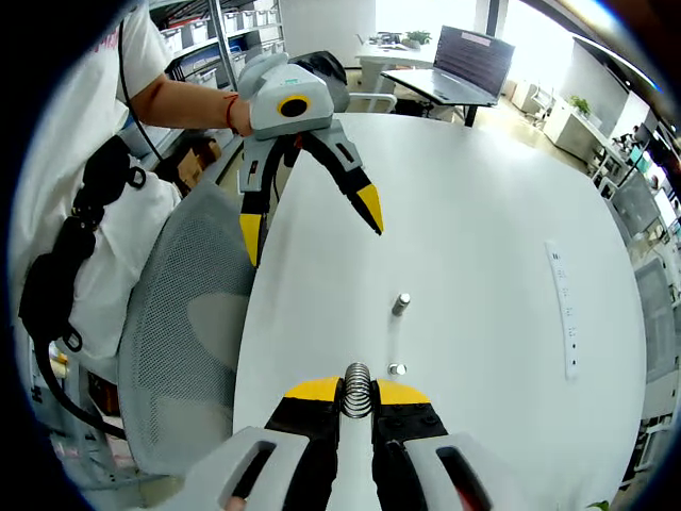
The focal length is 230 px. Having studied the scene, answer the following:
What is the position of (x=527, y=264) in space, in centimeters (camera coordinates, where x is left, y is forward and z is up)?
(-33.3, 33.5, 1.3)

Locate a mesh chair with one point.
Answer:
(182,341)

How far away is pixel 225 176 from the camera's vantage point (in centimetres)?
155.9

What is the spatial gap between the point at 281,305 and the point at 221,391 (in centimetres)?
17.5

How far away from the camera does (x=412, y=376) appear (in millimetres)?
272

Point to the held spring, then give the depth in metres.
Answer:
(356, 384), 0.101 metres

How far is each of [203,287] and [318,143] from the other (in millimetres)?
263

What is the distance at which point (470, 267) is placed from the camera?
1.106ft

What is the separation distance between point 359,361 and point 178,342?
0.854ft

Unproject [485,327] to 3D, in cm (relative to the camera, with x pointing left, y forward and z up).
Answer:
(-20.3, 29.4, -8.5)

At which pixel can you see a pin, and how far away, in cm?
(396, 368), 25.5 cm

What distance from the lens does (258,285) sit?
33.5 cm

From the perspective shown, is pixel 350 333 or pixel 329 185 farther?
pixel 329 185

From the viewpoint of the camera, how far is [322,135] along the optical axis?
0.190 meters

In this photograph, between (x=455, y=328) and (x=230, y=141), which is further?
(x=230, y=141)

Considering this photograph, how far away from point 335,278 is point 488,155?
0.535m

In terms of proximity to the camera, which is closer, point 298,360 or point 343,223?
point 298,360

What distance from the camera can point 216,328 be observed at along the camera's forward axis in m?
0.298

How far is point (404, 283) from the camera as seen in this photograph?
12.96 inches

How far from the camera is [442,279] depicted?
33.0 cm
